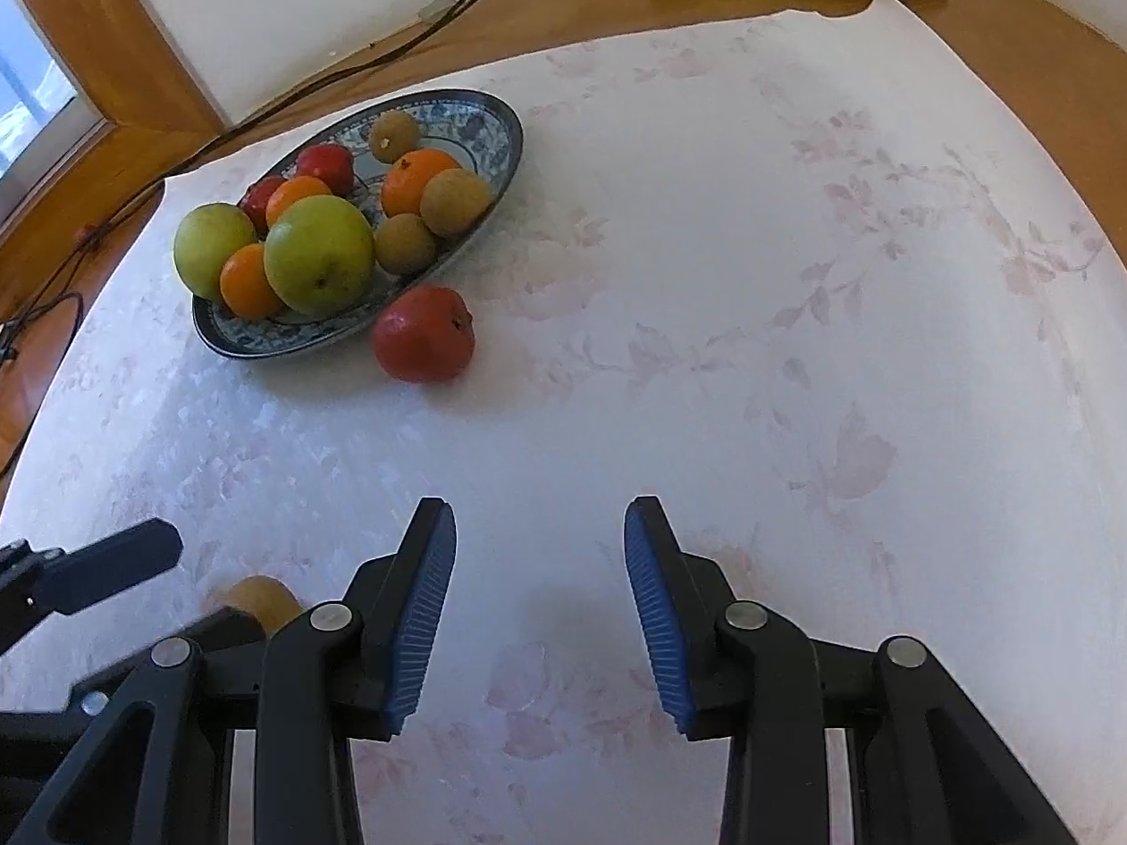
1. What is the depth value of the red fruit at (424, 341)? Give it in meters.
Looks like 0.162 m.
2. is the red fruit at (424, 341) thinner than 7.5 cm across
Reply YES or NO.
YES.
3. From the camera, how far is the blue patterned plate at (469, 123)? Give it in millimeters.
Depth: 252 mm.
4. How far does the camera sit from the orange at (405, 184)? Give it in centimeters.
About 20.0 cm from the camera.
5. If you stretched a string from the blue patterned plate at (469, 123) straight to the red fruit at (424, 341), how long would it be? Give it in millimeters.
Looks like 145 mm.
